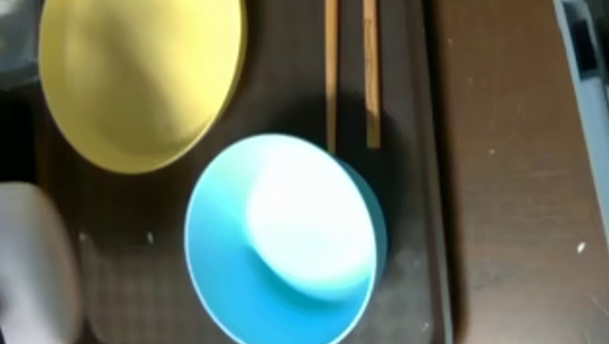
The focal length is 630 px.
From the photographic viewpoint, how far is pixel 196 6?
0.41 metres

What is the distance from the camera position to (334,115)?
367 millimetres

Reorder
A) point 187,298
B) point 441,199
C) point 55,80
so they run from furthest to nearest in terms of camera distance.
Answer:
point 55,80
point 187,298
point 441,199

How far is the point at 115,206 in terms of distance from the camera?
46.0 cm

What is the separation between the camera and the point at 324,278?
1.235ft

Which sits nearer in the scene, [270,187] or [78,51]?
[270,187]

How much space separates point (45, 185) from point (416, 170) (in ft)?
1.00

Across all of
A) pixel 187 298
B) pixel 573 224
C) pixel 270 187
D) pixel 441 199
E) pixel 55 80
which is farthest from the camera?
pixel 55 80

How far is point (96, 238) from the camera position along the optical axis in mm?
470

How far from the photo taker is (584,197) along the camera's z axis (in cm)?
30.9

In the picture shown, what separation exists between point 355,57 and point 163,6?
0.495ft

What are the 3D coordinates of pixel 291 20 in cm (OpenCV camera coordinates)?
(-0.8, -9.3, 38.0)

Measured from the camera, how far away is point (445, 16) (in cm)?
33.7

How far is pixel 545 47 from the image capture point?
31.3cm

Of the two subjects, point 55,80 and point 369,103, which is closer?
point 369,103

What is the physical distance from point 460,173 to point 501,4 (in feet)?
0.30

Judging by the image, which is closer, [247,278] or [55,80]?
[247,278]

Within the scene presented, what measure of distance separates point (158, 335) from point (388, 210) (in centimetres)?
19.5

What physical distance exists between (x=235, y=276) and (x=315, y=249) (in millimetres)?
50

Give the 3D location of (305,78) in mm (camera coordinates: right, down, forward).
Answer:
(1, -56, 378)

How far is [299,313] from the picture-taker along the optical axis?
0.37 m

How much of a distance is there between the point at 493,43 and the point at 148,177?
0.818ft

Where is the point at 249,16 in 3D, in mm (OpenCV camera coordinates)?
(-35, -99, 396)
